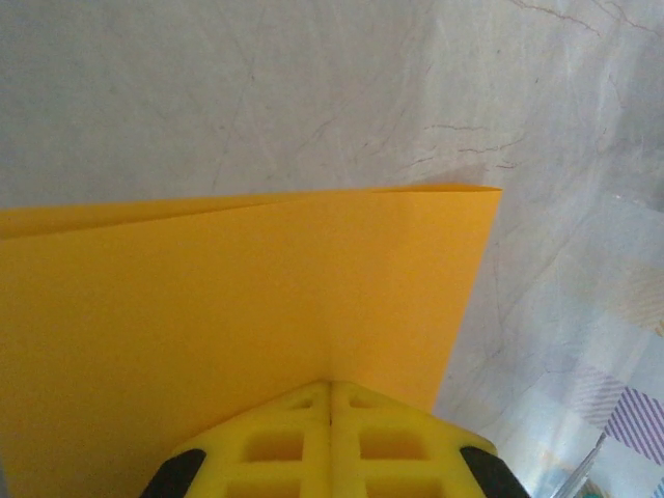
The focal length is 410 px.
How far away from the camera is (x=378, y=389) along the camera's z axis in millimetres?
106

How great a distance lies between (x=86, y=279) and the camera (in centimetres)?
5.0

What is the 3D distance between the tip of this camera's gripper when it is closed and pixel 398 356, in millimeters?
23

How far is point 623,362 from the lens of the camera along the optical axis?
1.367ft

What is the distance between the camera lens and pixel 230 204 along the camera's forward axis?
6.0 cm

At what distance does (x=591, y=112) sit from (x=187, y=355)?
5.57 inches

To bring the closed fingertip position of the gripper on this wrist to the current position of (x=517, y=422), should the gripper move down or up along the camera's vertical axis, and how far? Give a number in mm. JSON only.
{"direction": "down", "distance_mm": 60}

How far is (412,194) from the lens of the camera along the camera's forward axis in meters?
0.08

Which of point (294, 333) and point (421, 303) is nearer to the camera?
point (294, 333)

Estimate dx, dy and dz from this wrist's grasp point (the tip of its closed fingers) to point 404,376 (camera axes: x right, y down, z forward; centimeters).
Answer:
(2.1, -0.1, 1.9)

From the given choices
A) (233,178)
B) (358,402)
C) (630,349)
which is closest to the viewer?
(233,178)

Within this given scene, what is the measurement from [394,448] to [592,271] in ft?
0.61

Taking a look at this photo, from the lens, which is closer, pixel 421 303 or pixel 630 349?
pixel 421 303

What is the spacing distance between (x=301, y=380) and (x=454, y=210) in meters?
0.05

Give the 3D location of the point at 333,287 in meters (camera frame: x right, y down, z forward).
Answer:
(0.001, 0.007, 0.080)

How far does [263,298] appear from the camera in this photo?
2.74 inches

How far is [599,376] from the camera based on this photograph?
1.140 ft

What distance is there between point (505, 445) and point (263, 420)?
0.20 meters

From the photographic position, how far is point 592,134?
13.9cm

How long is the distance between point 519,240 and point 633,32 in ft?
0.24

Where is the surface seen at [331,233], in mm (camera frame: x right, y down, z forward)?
(1, -3, 74)

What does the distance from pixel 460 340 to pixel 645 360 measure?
588mm

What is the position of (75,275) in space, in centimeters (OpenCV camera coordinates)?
(-3.1, 0.3, 4.9)

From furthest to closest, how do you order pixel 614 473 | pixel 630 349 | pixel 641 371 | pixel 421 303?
pixel 614 473, pixel 641 371, pixel 630 349, pixel 421 303

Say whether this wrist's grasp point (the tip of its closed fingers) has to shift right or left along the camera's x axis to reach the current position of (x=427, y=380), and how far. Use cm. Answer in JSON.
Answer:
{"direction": "right", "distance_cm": 3.0}

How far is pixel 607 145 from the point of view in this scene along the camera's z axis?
0.15m

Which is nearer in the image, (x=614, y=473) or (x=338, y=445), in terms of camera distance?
(x=338, y=445)
